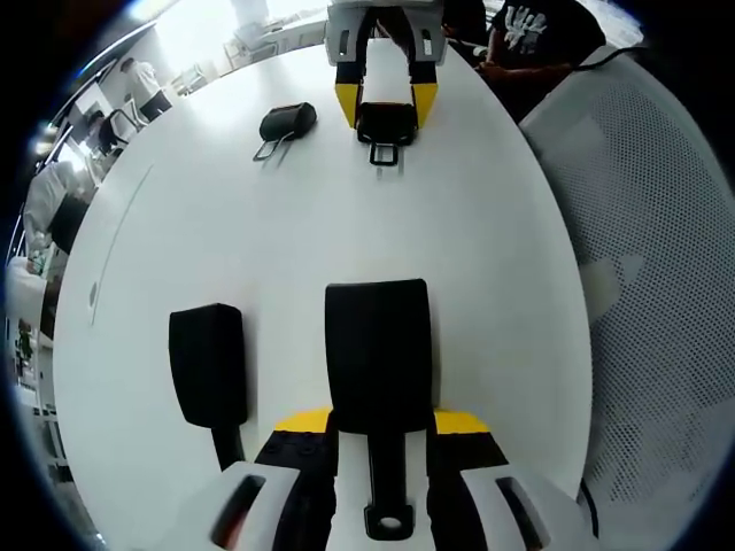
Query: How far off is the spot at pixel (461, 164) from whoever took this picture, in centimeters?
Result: 17.6 cm.
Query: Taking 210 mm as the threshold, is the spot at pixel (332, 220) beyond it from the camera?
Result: No.
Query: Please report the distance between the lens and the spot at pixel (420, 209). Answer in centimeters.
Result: 16.3 cm.
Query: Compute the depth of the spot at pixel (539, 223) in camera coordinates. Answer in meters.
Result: 0.157 m.
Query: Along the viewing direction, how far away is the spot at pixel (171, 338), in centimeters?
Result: 11.4 cm.
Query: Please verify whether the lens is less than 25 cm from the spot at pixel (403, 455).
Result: Yes.
